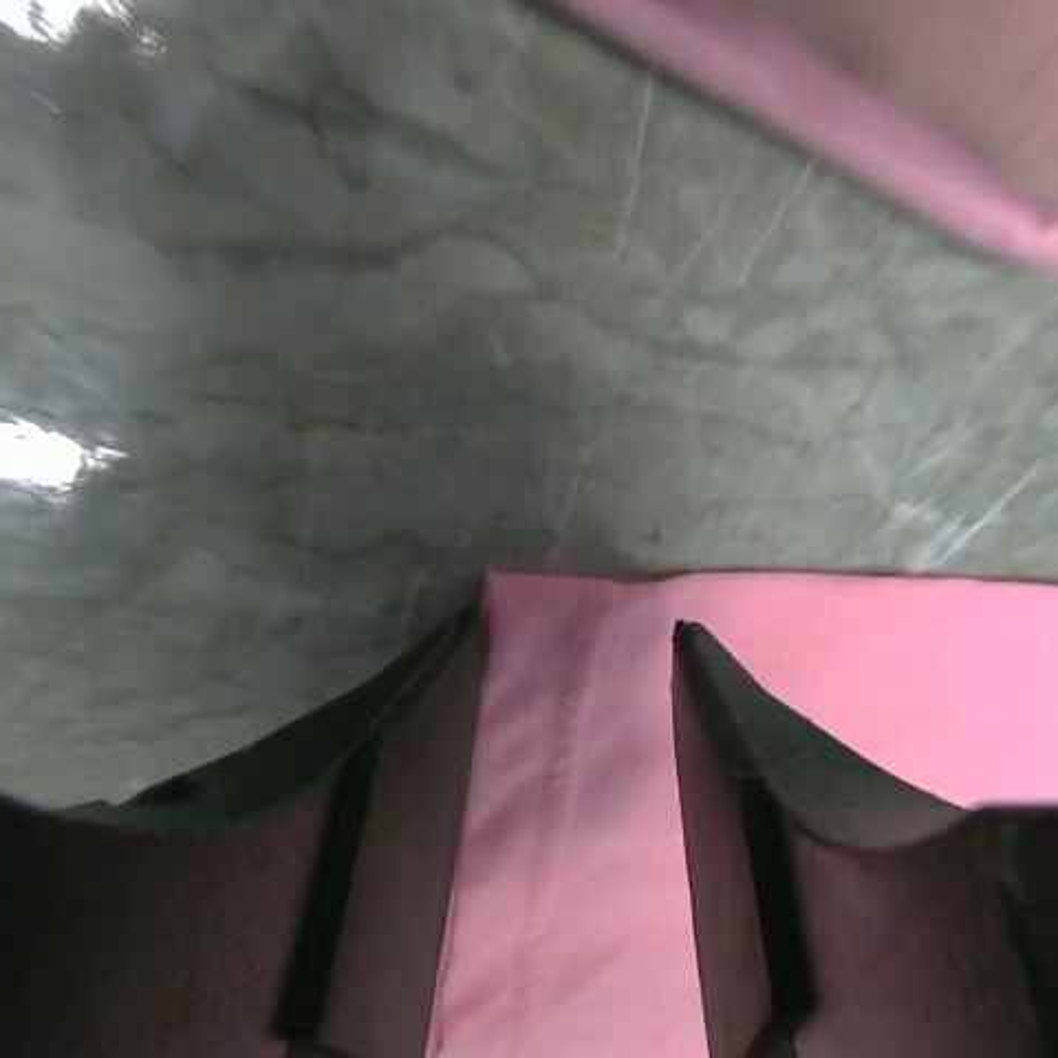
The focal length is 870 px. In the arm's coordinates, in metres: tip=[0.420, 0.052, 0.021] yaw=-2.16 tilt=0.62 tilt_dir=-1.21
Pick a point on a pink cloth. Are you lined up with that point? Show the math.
Pink cloth: pixel (988, 693)
Spot straight below the gripper: (557, 613)
Error right in the picture ≈ 0.112 m
Error up in the picture ≈ -0.044 m
Picture right, in the arm's axes = (cos(yaw), sin(yaw)) = (cos(-2.16), sin(-2.16)) = (-0.556, -0.831)
Picture up, in the arm's axes = (-sin(yaw), cos(yaw)) = (0.831, -0.556)
Move = error right × picture right + error up × picture up = 0.112 × (-0.556, -0.831) + (-0.044) × (0.831, -0.556) = (-0.099, -0.069) m
Target = tip + move = (0.420, 0.052) + (-0.099, -0.069) = (0.321, -0.017) m
Distance to move = √((-0.099)² + (-0.069)²) = 0.121 m
Lined up (within 0.02 m)? 0.121 ≥ 0.02, so no
